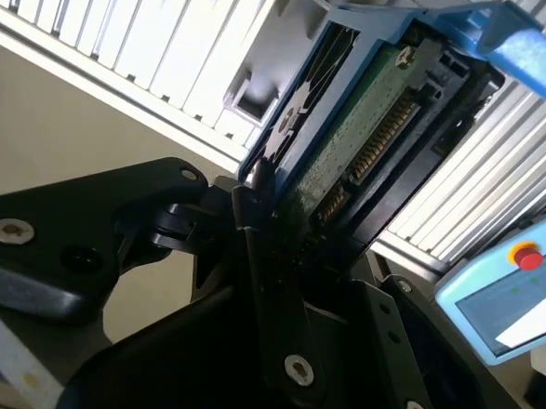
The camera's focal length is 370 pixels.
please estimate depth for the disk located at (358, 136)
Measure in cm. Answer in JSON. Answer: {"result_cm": 10.0}
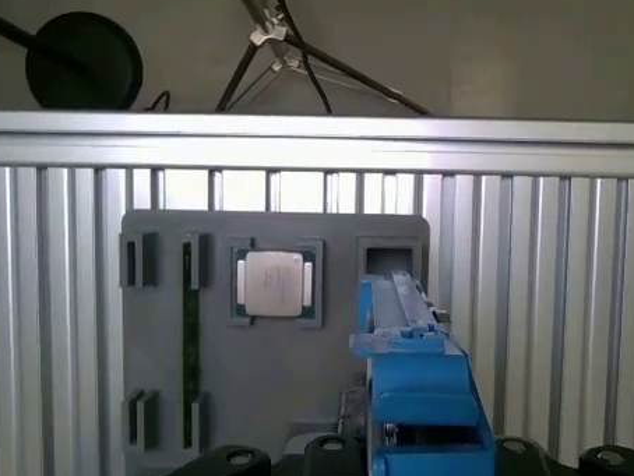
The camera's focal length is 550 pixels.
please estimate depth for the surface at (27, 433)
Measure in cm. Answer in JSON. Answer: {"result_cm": 40.2}
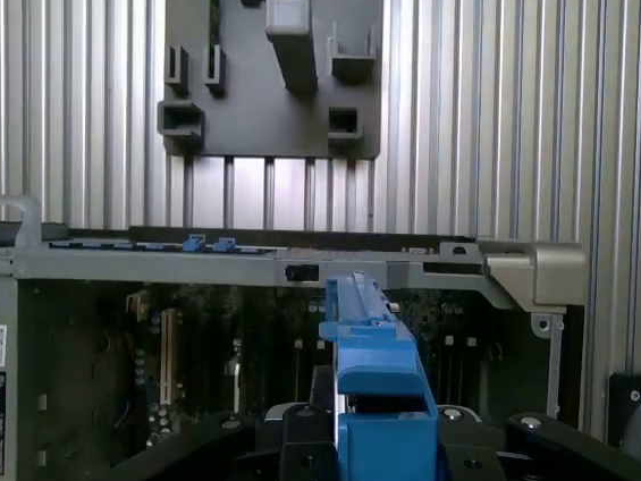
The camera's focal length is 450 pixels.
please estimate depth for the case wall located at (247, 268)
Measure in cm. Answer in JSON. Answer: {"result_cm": 26.2}
